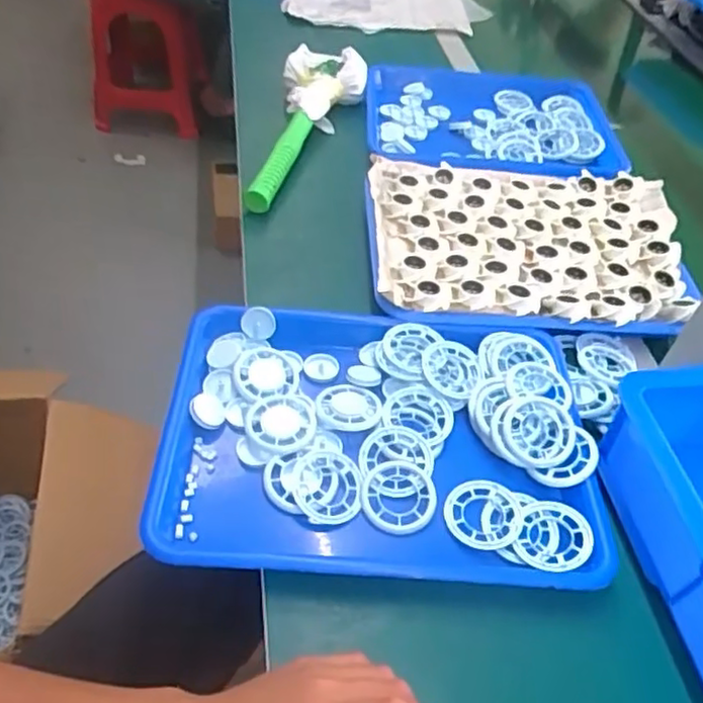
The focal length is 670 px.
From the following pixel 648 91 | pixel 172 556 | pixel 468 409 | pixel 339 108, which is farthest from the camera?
pixel 648 91

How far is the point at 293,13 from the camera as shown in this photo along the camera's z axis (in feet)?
3.921

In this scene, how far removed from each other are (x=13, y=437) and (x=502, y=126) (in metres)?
0.839

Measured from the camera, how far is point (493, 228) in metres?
0.728

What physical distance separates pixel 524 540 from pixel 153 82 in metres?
2.304

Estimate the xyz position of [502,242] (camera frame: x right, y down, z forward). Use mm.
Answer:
(159, -115, 712)

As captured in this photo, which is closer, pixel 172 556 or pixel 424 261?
pixel 172 556

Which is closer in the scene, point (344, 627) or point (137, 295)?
point (344, 627)

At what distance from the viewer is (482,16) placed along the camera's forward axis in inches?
46.77

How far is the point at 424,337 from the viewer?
24.09 inches

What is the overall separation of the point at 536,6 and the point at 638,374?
1.701 m

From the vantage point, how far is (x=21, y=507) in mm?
1135

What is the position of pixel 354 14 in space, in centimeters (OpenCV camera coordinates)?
(0.5, -60.3, 120.3)

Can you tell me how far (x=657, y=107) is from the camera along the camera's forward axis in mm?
1366

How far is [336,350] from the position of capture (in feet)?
2.066

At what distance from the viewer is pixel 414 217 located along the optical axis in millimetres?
726

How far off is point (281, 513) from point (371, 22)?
0.978 meters

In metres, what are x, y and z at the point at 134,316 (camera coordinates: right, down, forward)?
(-0.631, -0.103, 1.936)

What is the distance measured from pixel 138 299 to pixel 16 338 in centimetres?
33.8

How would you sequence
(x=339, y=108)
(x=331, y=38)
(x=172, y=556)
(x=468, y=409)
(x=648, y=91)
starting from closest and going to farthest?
(x=172, y=556) → (x=468, y=409) → (x=339, y=108) → (x=331, y=38) → (x=648, y=91)

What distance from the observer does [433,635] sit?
459 millimetres

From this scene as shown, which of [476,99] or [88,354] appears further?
[88,354]

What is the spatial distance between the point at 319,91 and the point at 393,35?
0.344 metres
